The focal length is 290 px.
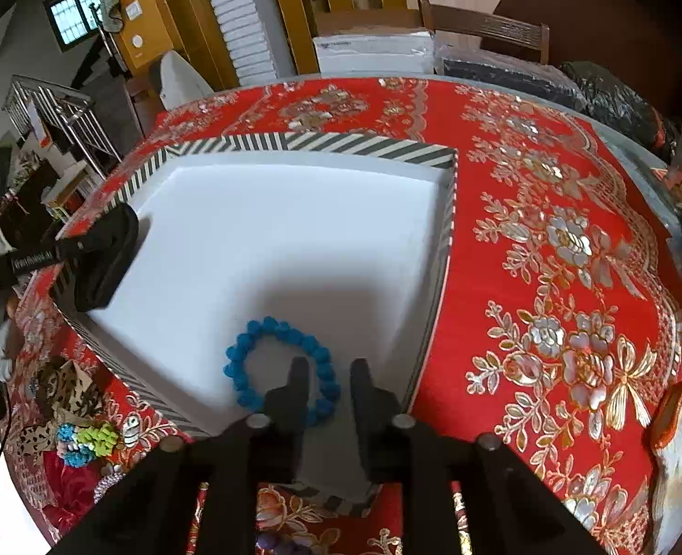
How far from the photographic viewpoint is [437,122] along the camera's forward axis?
0.931ft

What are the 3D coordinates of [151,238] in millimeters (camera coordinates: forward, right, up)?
(228, -181, 40)

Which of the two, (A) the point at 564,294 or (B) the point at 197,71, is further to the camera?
(B) the point at 197,71

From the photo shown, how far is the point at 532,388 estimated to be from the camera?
120 millimetres

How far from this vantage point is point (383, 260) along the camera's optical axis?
177 mm

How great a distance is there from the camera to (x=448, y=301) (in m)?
0.158

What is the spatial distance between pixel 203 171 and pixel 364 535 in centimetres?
35.0

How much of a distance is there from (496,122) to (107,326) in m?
0.472

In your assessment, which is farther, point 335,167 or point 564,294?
point 335,167

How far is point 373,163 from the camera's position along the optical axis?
0.741ft

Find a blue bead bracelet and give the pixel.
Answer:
[246,343]

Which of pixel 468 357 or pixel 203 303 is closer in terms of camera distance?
pixel 468 357

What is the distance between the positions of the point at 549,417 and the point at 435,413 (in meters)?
0.070

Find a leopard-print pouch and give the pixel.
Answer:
(65, 385)

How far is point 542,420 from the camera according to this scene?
109 millimetres

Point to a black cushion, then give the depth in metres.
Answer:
(107,254), 0.189 metres

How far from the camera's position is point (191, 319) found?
0.170m

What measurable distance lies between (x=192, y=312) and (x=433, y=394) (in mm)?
159

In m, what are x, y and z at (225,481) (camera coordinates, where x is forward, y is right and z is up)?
(0.049, -0.026, -0.047)

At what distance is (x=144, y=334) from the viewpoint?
169 mm
